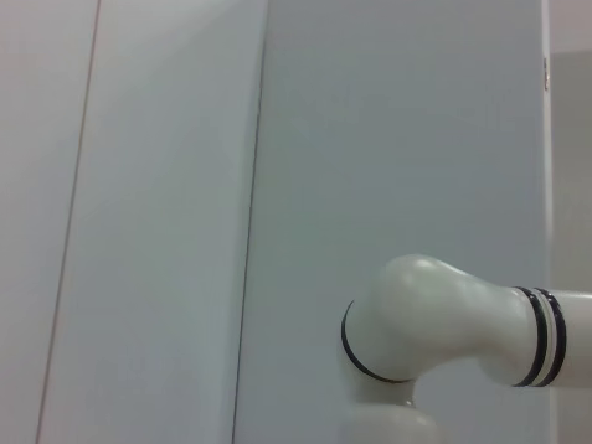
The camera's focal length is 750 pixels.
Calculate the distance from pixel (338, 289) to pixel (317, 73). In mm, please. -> About 322 mm.
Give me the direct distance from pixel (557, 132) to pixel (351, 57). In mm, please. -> Close to 1180 mm.
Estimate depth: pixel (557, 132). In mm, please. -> Somewhere near 2088 mm.
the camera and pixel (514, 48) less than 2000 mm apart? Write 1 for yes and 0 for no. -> 1
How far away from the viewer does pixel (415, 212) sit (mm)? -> 986 mm, roughly.
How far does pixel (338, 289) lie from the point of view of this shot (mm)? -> Depth: 989 mm.
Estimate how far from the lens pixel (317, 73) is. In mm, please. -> Looks like 1098 mm.
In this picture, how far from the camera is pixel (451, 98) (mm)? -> Maybe 1019 mm.
